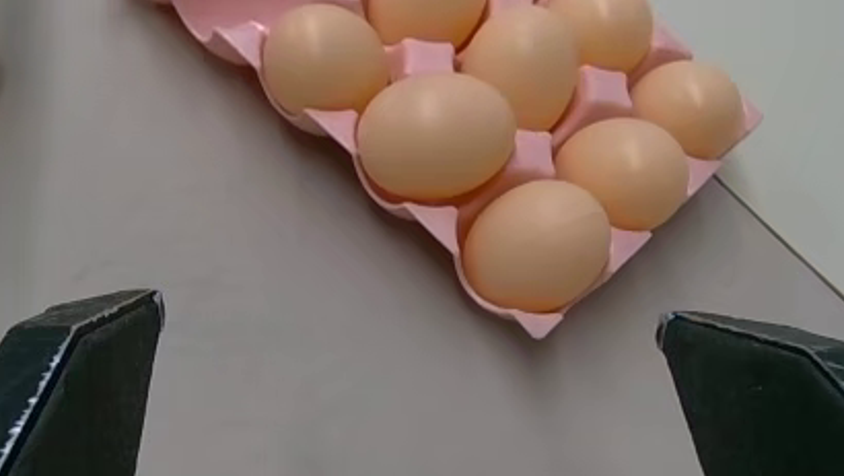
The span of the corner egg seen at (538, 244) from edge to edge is 1.7 in.
